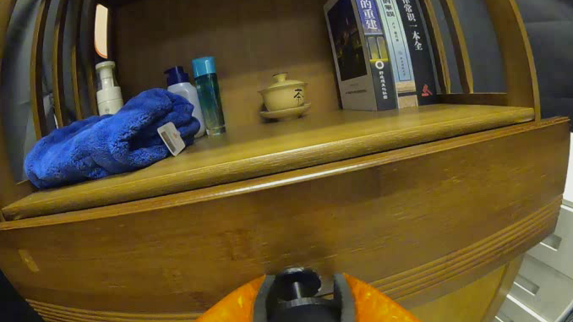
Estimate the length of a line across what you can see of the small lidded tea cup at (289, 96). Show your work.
Actual size ≈ 7.7 cm
Edge pixels: (261, 98), (306, 96)
Size in pixels = √((306 − 261)² + (98 − 96)²) = 45 px
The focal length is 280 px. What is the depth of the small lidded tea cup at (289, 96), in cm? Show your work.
Depth = focal length × actual size / size in pixels = 280 × 7.7 / 45 = 47.9 cm
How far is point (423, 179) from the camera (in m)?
0.171
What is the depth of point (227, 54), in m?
0.498
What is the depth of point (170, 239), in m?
0.147
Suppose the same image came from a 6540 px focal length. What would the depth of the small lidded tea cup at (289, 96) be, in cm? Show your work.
Depth = focal length × actual size / size in pixels = 6540 × 7.7 / 45 = 1119.1 cm
